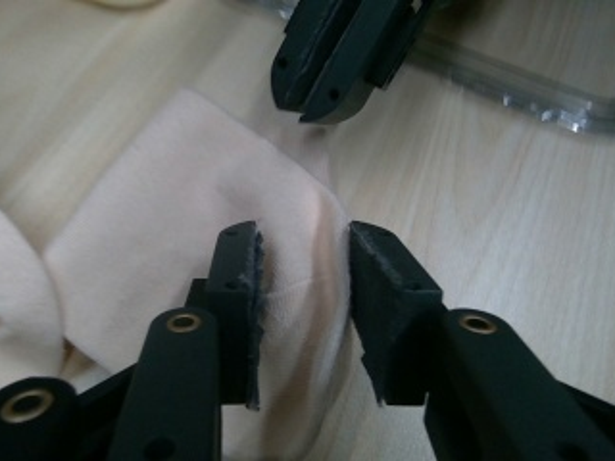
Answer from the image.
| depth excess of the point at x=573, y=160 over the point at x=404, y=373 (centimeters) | 8.3 |
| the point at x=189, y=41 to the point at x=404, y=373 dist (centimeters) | 15.7 |
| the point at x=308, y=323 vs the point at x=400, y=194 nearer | point at x=308, y=323 |
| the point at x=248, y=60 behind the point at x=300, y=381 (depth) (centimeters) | 8.0 |
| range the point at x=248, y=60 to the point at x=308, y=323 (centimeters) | 12.2 |
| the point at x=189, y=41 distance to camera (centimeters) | 17.2 |
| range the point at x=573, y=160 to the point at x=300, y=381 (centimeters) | 13.5 |
